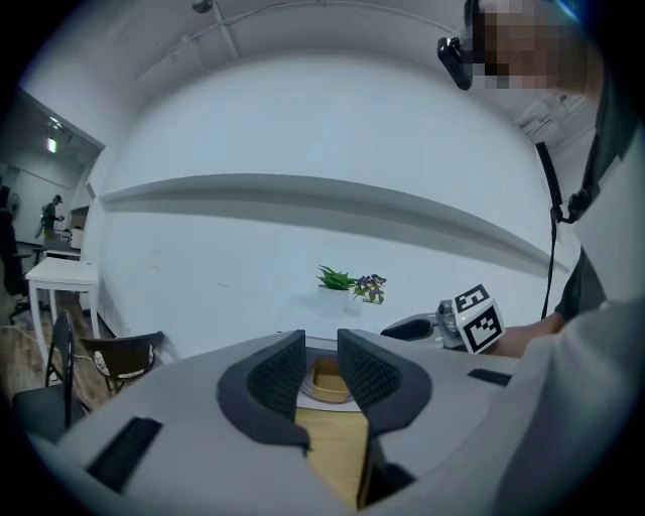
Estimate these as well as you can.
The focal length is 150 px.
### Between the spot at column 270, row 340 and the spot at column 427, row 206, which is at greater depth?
the spot at column 427, row 206

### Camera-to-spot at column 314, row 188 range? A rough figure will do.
about 619 mm

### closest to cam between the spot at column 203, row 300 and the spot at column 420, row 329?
the spot at column 420, row 329

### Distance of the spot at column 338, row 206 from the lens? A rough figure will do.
about 679 mm

